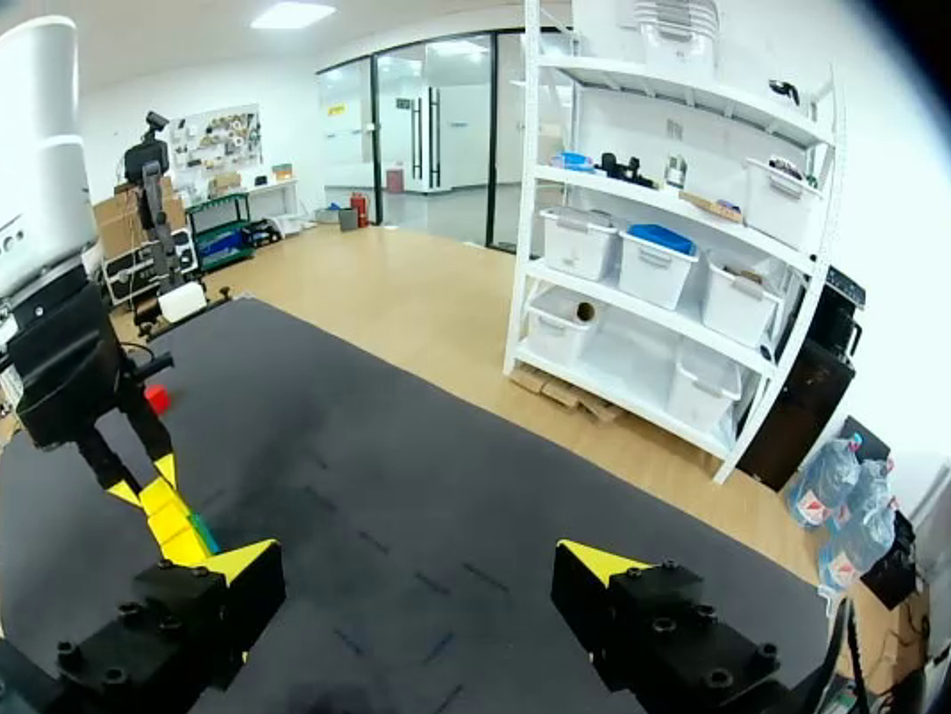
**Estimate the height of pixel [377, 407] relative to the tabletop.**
~0.0 in

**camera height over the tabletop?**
~11.8 in

